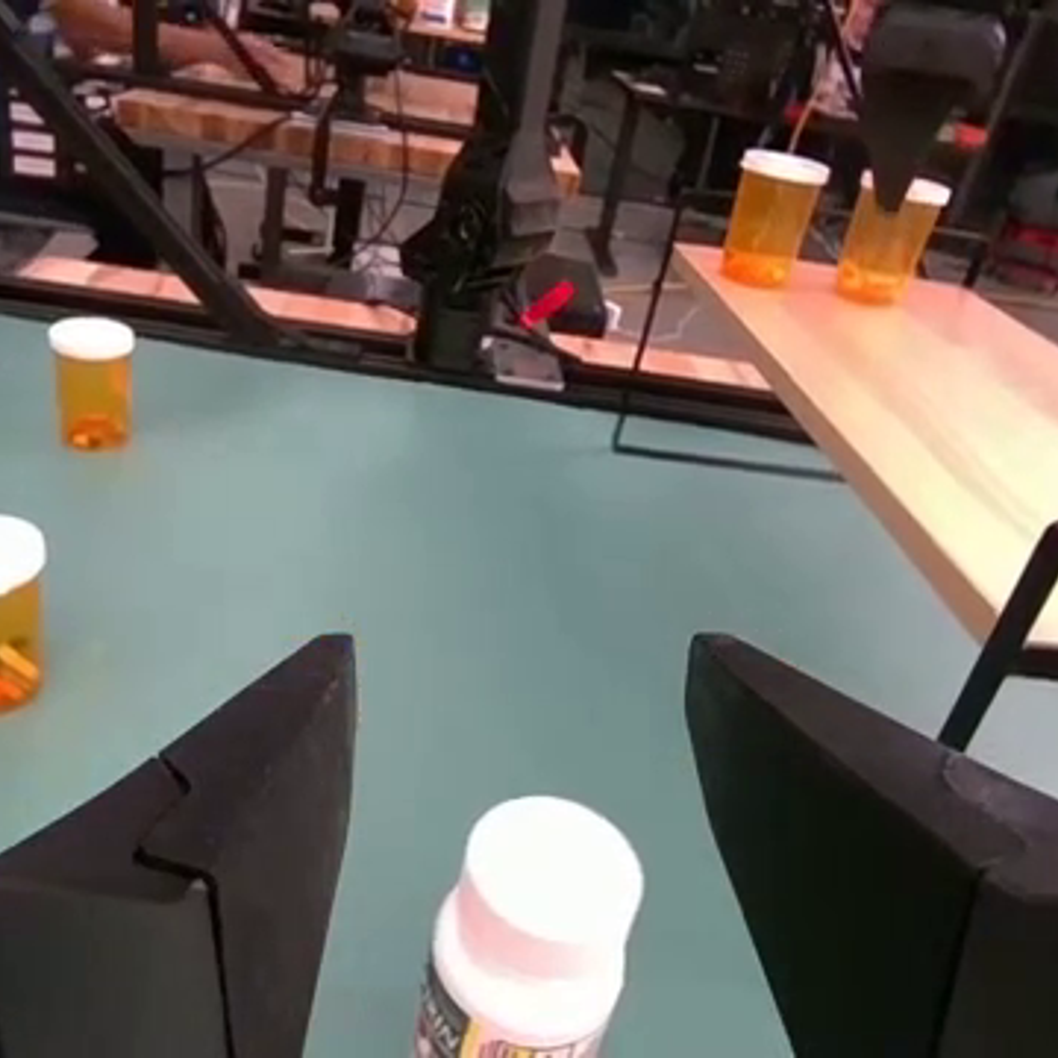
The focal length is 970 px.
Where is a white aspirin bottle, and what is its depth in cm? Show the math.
Position in the image: (530, 938)
Edges: (439, 916), (623, 954)
Size in the image = sqrt((623 - 439)**2 + (954 - 916)**2) = 188 px
True size ~ 4.8 cm
Distance = focal length * true size / size in the image = 970 * 4.8 / 188 = 24.8 cm
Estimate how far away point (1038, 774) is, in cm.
43.8
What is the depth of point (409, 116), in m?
1.672
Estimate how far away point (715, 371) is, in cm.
76.4
